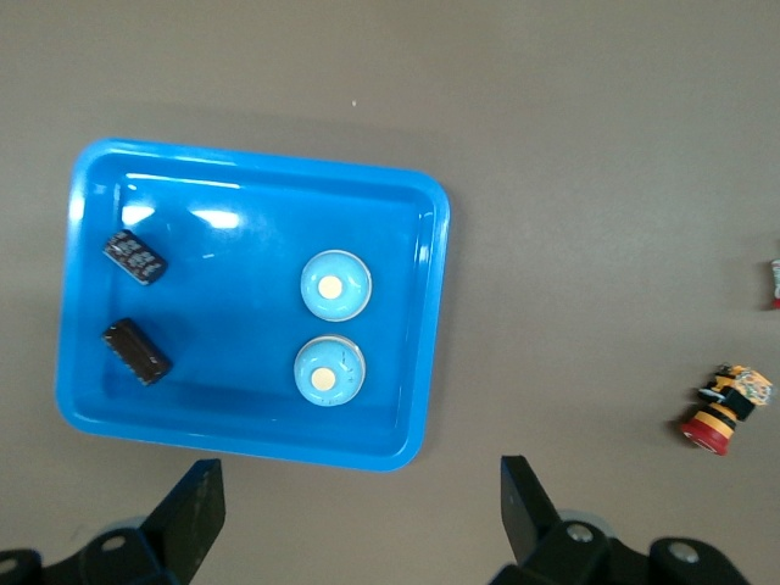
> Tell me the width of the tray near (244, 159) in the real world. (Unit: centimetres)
32.4
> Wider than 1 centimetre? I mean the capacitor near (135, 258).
Yep
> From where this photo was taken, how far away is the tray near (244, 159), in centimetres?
39.7
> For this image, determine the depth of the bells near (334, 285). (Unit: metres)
0.391
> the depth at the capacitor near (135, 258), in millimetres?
410
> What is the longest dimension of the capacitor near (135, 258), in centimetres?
5.1
